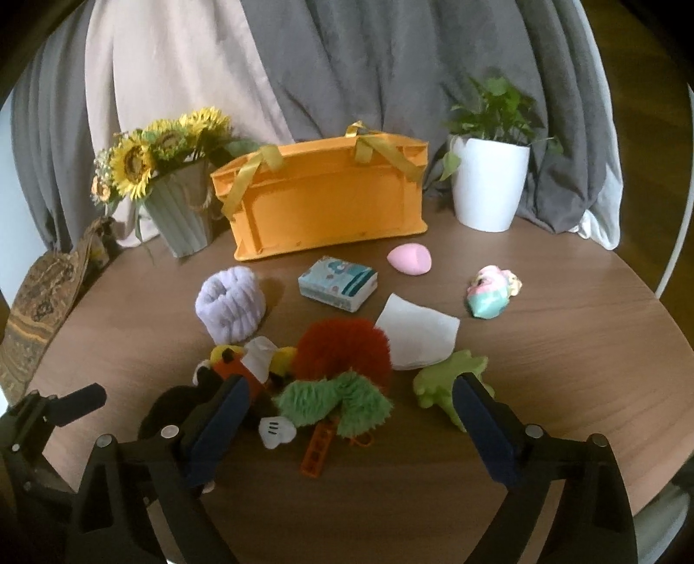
How far back from the lens is the spot at (515, 232), in centimeters? Use a full sentence.

The camera is separated from the spot at (515, 232) by 39.0 cm.

Measure the spot at (414, 364) to the spot at (515, 232), straight line. Answer in centimeters. Use a full sentence.

Between the spot at (414, 364) and the spot at (515, 232), the distance is 33.9 cm.

Say whether the spot at (510, 260) sits closer to the lens than the spot at (360, 131) does.

yes

Is the spot at (414, 364) farther from the camera than the spot at (387, 226), or is it the other way around? Use a full sentence.

Between the spot at (414, 364) and the spot at (387, 226), the more distant from the lens is the spot at (387, 226).

Depth-wise, the spot at (462, 141) or the spot at (541, 202): which comes first? Use a full sentence.

Of the spot at (462, 141) and the spot at (541, 202), nearest the camera position is the spot at (462, 141).

Give an estimate of the distance between the spot at (360, 131) and the spot at (462, 141). Answer in centimeters. Use a full sentence.

The 3D distance between the spot at (360, 131) and the spot at (462, 141) comes to 20.1 cm.

